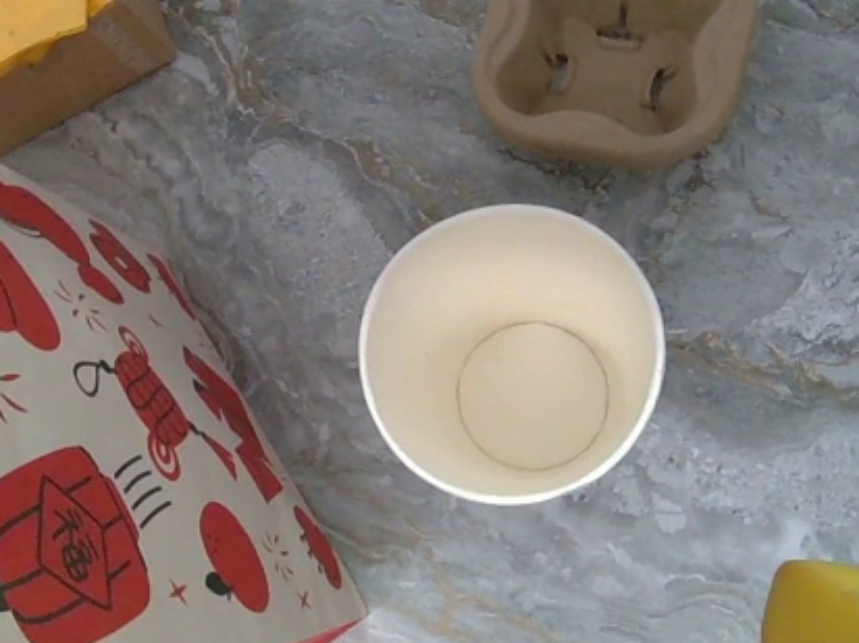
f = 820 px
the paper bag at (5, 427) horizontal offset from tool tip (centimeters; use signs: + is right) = -8
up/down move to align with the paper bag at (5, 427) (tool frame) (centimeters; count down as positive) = 3
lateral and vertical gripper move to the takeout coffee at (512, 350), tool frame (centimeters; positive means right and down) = (6, 9)
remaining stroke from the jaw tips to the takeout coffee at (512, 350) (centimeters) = 23
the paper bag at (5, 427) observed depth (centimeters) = 18
